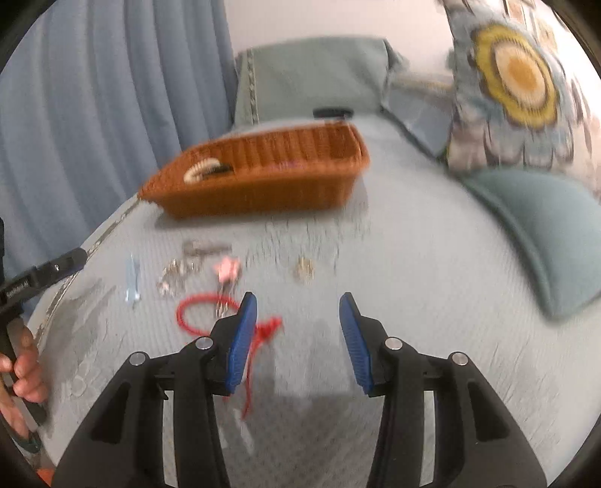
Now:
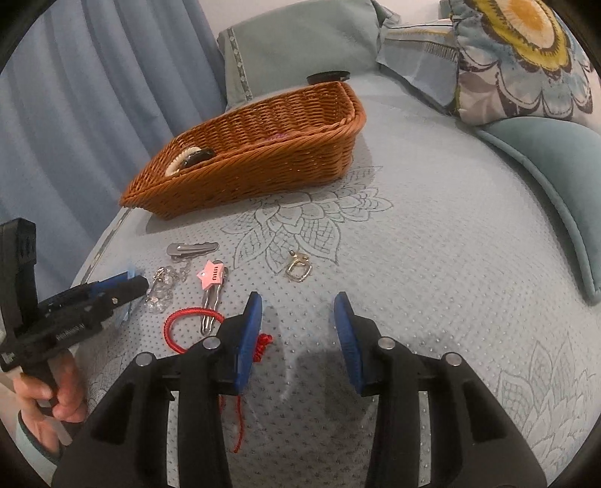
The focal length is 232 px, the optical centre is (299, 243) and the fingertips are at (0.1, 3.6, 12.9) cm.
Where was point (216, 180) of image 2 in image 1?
[232, 193]
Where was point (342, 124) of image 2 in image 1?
[348, 163]
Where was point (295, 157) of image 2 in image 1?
[305, 184]
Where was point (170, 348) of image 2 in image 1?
[182, 330]
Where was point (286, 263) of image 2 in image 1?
[293, 267]
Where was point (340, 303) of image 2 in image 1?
[346, 304]
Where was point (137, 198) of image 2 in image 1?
[153, 196]
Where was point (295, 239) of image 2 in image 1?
[301, 249]
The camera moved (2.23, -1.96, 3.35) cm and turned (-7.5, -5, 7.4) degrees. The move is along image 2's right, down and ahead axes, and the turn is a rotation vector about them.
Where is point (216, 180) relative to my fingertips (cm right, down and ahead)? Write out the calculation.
Same point in image 1: (232, 193)
Lens distortion: too large to triangulate
Depth ≈ 19.7 cm
Right of the camera ≈ -7.7 cm
Down from the camera ≈ -5.8 cm
Offset = (right, down, depth) - fingertips = (-7.7, -5.8, 19.7) - (0.1, 3.6, 12.9) = (-7.8, -9.4, 6.8) cm
Would closing now pinch that exact spot? no
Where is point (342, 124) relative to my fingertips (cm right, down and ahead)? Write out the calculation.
Same point in image 1: (348, 163)
Lens distortion: too large to triangulate
Depth ≈ 14.9 cm
Right of the camera ≈ 3.0 cm
Down from the camera ≈ -8.6 cm
Offset = (right, down, depth) - fingertips = (3.0, -8.6, 14.9) - (0.1, 3.6, 12.9) = (2.9, -12.2, 2.0) cm
Would closing now pinch that exact spot? no
